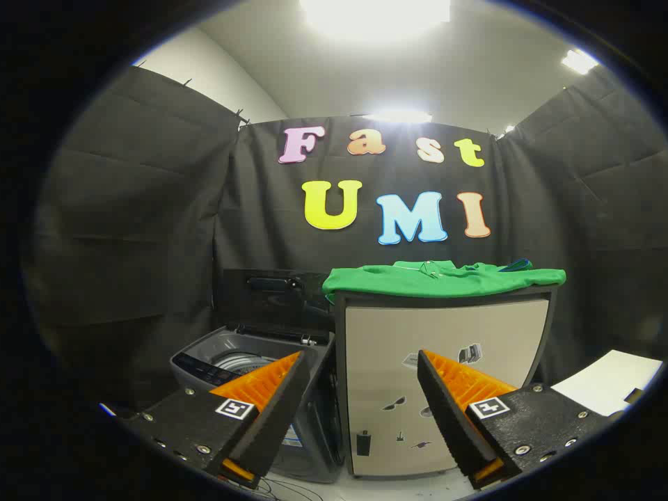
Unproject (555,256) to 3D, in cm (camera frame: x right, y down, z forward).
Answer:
(100.2, 1.7, 67.3)

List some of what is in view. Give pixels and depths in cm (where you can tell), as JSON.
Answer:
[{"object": "dark control strip", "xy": [202, 367]}, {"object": "green garment", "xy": [446, 277], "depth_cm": 37.7}, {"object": "grey top-loading washing machine", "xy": [252, 365]}, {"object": "small cabinet", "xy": [404, 335], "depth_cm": 28.3}]

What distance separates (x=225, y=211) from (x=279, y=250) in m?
0.396

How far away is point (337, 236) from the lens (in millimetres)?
1165

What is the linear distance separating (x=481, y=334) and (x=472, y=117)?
286.8cm

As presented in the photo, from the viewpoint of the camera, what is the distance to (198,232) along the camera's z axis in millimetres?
1006

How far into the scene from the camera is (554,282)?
0.741 ft

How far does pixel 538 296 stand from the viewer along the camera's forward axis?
0.248 m

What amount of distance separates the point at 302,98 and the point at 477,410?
314.7 cm

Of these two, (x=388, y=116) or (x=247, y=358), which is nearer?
(x=247, y=358)

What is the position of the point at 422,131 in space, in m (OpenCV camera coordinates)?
(0.541, -0.911, 1.219)

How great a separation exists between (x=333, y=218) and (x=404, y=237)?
0.384m

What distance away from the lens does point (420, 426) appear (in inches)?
9.86

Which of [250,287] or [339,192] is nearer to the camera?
[250,287]

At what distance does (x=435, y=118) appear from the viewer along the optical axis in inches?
82.78

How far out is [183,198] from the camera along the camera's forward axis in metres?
0.924

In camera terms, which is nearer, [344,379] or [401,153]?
[344,379]

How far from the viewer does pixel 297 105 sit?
7.678ft
